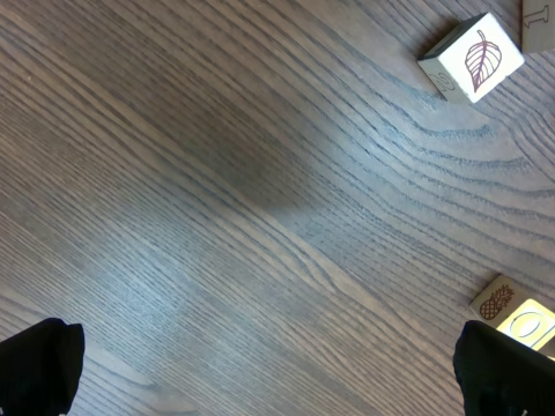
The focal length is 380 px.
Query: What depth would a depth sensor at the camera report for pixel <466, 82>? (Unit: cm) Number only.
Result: 18.7
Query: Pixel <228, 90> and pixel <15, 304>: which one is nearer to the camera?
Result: pixel <228, 90>
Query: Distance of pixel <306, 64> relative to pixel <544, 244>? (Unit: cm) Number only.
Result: 18.6
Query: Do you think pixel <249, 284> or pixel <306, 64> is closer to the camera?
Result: pixel <306, 64>
